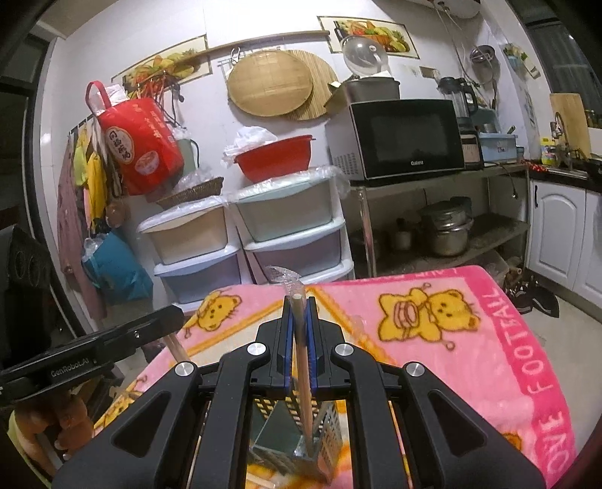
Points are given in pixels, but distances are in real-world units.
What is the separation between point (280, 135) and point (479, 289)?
0.946 m

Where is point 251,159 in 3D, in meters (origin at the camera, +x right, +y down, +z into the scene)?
(-0.152, -0.280, 0.688)

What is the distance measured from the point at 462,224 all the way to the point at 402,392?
3.112 feet

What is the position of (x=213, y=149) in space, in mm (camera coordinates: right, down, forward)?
(-384, -439, 924)

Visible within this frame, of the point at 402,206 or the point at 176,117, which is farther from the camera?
the point at 402,206

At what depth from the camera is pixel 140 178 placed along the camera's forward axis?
0.728 m

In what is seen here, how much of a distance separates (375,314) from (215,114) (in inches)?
39.94

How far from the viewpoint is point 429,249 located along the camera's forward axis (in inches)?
35.76

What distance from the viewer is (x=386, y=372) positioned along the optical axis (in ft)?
0.237

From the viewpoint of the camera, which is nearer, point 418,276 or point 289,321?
point 289,321

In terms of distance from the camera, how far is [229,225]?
76.3cm

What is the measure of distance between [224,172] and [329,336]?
34.78 inches

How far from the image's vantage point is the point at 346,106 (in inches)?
27.39

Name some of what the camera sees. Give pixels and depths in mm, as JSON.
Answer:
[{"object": "red bowl", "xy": [274, 157], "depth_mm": 682}, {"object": "microwave", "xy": [398, 138], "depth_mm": 638}, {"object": "pink bear-print blanket", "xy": [470, 338], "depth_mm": 296}]

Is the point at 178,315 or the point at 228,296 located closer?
the point at 178,315

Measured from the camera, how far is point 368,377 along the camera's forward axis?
6.5 cm

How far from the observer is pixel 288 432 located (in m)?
0.201

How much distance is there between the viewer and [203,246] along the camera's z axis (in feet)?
2.411
